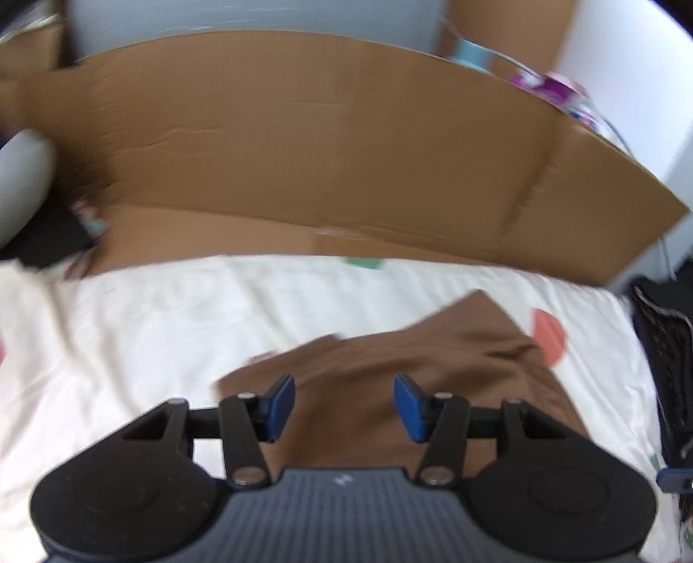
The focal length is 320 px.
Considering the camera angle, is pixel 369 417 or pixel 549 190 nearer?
pixel 369 417

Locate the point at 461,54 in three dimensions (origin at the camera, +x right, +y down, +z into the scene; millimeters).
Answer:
(134, -274, 255)

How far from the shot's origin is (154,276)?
0.24 meters

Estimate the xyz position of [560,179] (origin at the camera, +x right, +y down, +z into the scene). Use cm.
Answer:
(22.0, -12.2, 24.5)

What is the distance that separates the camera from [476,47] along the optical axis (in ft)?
0.81

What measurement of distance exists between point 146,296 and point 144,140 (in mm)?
204

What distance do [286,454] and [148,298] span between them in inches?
6.64

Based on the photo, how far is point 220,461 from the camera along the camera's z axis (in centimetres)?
17.1

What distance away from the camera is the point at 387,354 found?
215 millimetres

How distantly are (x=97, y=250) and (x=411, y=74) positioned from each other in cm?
36.6

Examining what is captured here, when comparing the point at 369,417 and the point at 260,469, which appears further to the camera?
the point at 369,417

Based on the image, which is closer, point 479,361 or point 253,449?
point 253,449

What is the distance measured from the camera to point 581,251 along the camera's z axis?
0.30 metres

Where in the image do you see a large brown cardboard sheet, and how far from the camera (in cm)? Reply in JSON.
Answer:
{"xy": [325, 143], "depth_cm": 28.1}

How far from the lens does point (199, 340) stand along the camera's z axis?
0.22m

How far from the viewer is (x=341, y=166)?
11.68 inches

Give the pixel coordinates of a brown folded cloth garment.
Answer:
(420, 377)

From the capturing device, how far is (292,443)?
177 millimetres

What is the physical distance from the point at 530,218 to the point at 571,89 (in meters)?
0.17
